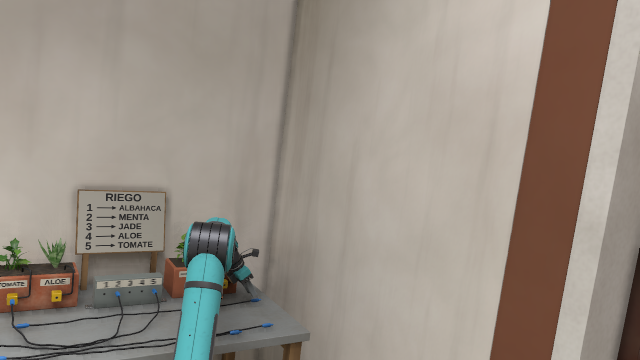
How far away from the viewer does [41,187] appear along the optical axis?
172.8 centimetres

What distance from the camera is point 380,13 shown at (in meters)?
1.629

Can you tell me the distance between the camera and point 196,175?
2.007m

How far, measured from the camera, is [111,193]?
182.7 centimetres

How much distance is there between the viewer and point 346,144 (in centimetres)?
176.3

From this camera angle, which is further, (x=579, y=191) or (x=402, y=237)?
(x=402, y=237)

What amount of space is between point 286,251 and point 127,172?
0.706 metres

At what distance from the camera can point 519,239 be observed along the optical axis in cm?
115.6

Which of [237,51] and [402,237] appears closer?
[402,237]

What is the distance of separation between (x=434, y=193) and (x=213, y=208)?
1.020 meters

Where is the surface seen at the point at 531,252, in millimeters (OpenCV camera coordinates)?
(477, 164, 1129)

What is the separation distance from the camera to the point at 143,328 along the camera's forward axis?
5.100 ft

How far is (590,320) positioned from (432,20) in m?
0.875

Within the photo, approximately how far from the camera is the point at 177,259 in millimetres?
1901

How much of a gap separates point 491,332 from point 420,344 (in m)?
0.260

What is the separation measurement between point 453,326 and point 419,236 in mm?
262

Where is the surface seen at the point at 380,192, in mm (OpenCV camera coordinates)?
(193, 40, 1592)

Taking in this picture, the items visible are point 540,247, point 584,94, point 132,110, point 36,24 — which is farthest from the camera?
point 132,110

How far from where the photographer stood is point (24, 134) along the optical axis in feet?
5.498

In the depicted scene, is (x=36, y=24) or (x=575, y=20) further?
(x=36, y=24)

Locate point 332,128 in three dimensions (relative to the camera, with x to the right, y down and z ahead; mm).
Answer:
(46, -190, 1844)

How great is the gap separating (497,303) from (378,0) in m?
1.016

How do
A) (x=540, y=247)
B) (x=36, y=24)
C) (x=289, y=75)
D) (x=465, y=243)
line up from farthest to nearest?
(x=289, y=75) → (x=36, y=24) → (x=465, y=243) → (x=540, y=247)
